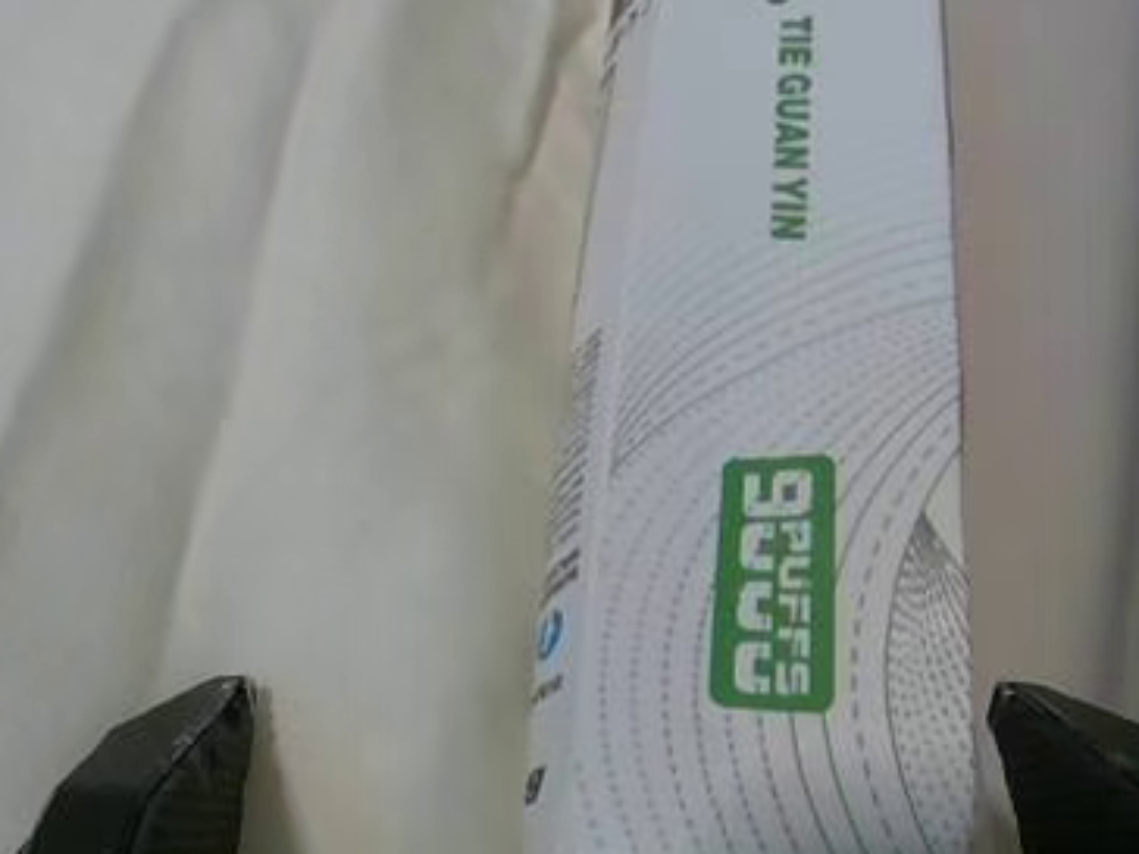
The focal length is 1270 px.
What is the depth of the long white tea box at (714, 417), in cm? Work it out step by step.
Actual size ≈ 3.3 cm
Edge pixels: (571, 417), (962, 417)
Size in pixels = 962 − 571 = 391 px
Depth = focal length × actual size ÷ size in pixels = 1270 × 3.3 ÷ 391 = 10.7 cm
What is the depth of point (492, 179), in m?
0.145
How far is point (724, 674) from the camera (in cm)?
9.5
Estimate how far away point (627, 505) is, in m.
0.106
